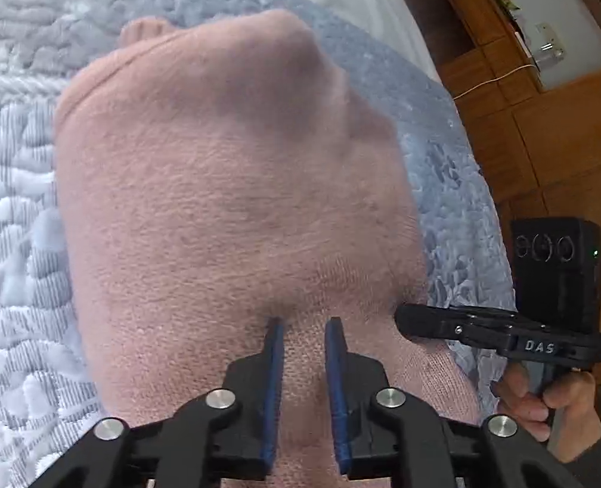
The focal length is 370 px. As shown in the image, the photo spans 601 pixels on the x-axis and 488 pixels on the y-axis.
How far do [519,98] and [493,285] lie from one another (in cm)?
120.1

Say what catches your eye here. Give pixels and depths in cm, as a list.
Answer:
- pink knit sweater (237, 211): 13.9 cm

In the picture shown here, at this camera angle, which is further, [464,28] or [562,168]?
[464,28]

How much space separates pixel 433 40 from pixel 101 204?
183.6 centimetres

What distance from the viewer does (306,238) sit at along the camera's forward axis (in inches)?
6.27

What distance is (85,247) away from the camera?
12.3 cm

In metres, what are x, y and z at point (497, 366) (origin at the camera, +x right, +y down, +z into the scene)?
(0.283, 0.178, 0.453)

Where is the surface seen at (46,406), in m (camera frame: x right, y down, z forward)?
(-0.106, 0.069, 0.115)

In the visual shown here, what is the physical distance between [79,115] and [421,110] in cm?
49.2

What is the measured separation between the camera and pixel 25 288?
0.125 meters

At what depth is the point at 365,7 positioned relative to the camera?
1.666 ft

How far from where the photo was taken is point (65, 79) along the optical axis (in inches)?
5.99

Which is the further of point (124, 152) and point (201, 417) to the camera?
point (124, 152)

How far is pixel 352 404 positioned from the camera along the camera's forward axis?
8.5cm

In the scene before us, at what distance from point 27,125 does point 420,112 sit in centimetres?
49.7

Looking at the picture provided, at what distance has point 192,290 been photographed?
125 millimetres

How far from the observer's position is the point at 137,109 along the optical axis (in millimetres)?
122

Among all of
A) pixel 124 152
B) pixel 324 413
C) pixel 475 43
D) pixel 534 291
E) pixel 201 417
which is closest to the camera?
pixel 201 417
